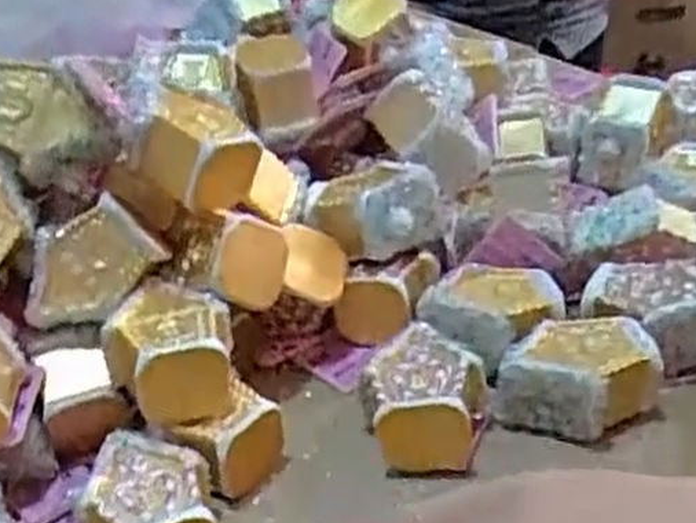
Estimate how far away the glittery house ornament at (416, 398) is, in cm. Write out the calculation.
Opposite edges: (417, 321), (417, 475)
Physical size ≈ 8.8 cm
Size in pixels = 475 − 321 = 154 px
Focal length ≈ 980 px
Distance from the camera = focal length × physical size / size in pixels = 980 × 8.8 / 154 = 56.0 cm
